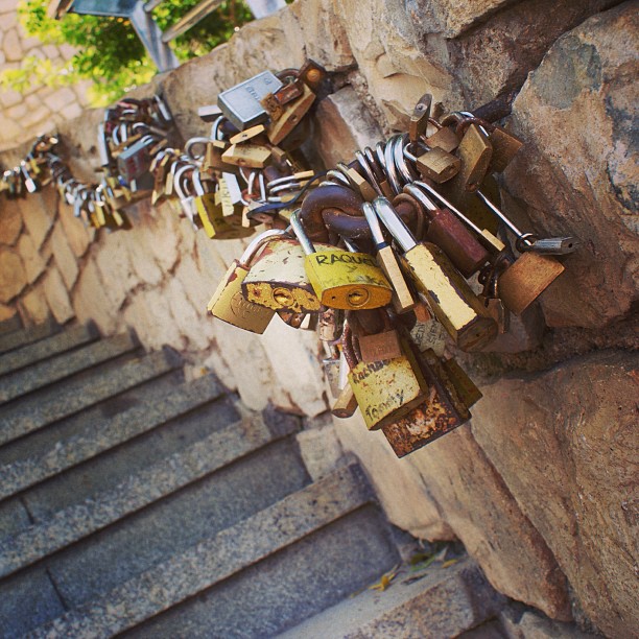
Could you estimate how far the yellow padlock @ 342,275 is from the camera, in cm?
~68.2 cm
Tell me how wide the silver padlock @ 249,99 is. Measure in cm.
~5.2 cm
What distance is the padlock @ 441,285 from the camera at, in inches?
~26.2 in
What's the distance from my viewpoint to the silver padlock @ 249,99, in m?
~0.943 m
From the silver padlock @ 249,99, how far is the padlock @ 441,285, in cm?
~34.4 cm
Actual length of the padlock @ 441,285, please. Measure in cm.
~10.6 cm
